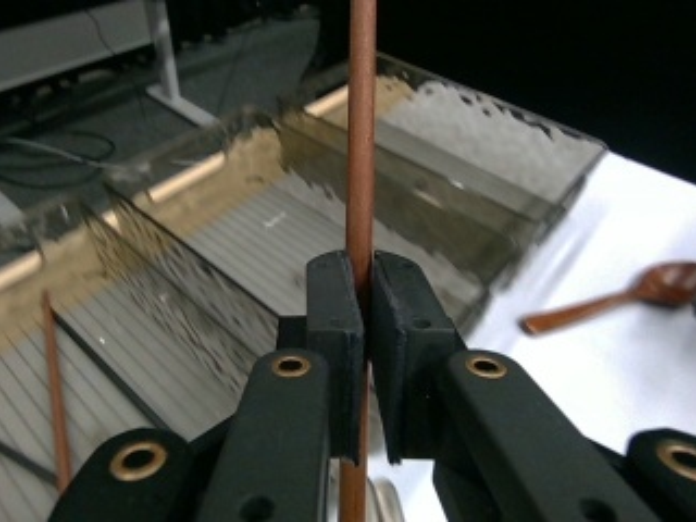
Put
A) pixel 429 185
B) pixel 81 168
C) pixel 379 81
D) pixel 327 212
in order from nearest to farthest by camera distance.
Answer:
pixel 429 185
pixel 327 212
pixel 379 81
pixel 81 168

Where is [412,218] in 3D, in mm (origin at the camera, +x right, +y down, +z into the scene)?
(49, -33, 374)

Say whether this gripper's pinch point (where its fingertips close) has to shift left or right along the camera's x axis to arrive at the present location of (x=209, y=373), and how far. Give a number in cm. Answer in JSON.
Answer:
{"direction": "left", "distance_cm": 9.5}

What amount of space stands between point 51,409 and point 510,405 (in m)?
0.310

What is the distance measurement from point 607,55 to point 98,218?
2.353 feet

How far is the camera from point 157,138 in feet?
5.239

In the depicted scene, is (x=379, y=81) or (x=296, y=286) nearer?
(x=296, y=286)

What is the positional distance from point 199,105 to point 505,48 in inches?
51.53

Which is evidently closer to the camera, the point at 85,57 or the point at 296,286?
the point at 296,286

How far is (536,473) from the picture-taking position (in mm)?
52

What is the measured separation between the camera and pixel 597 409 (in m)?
0.331

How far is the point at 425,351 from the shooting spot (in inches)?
3.05

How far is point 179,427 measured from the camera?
0.284m

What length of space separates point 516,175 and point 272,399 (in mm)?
480

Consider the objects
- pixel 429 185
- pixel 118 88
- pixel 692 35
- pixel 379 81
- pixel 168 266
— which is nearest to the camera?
pixel 168 266

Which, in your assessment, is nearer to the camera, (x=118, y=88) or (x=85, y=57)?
(x=85, y=57)

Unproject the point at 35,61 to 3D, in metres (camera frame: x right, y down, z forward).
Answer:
(-0.977, -0.623, 1.405)

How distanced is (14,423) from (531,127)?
0.476 metres

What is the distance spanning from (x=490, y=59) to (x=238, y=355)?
0.742 meters

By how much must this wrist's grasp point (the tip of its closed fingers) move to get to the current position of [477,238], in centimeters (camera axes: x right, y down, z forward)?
(8.9, -2.3, 22.7)

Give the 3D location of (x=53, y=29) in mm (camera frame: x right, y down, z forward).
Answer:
(-915, -720, 1397)

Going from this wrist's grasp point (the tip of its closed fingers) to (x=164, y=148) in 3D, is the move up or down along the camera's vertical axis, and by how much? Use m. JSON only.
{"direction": "up", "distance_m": 0.095}

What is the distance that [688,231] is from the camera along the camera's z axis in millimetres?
472

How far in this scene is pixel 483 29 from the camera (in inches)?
31.33

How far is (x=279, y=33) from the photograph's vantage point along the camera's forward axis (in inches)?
89.55

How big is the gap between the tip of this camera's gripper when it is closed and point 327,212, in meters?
0.324

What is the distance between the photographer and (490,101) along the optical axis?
469 millimetres
